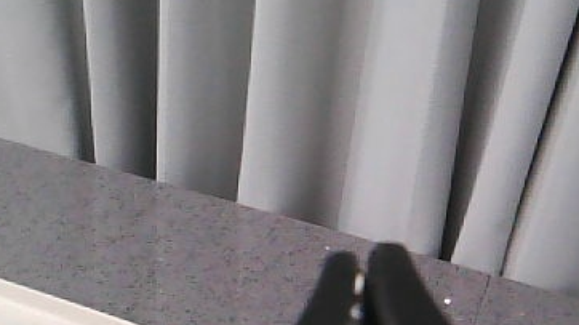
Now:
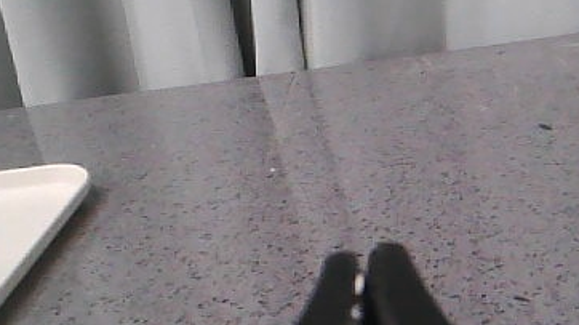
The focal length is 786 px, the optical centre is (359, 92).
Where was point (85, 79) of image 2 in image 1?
[295, 194]
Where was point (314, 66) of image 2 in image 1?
[509, 276]
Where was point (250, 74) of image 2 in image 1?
[444, 258]
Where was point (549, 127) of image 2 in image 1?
out of view
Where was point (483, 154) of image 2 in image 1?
out of view
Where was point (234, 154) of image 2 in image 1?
out of view
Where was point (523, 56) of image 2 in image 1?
out of view
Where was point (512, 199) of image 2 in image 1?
out of view
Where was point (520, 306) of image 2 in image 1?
out of view
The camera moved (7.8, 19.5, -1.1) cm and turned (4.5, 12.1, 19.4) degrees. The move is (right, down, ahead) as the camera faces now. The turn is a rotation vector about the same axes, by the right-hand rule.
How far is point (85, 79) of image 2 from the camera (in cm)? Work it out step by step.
In image 1: (295, 194)
Lens distortion: small
With the camera's turn undone = (295, 194) rotated by (-4.5, -12.1, -19.4) degrees = (174, 307)
Shift in y = 307 - 79 = 228 px
Pixels from centre = 307 - 92 = 215 px
Depth = (focal length · move down - pixels from centre · move ahead) / shift = (786 · 19.5 - 215 · (-1.1)) / 228 = (15327 - (-236.5)) / 228 = 15563.5 / 228 = 68.3 cm
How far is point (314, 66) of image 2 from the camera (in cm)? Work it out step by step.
In image 1: (509, 276)
Lens distortion: small
With the camera's turn undone = (509, 276) rotated by (-4.5, -12.1, -19.4) degrees = (408, 303)
Shift in y = 303 - 66 = 237 px
Pixels from centre = 303 - 92 = 211 px
Depth = (focal length · move down - pixels from centre · move ahead) / shift = (786 · 19.5 - 211 · (-1.1)) / 237 = (15327 - (-232.1)) / 237 = 15559.1 / 237 = 65.7 cm
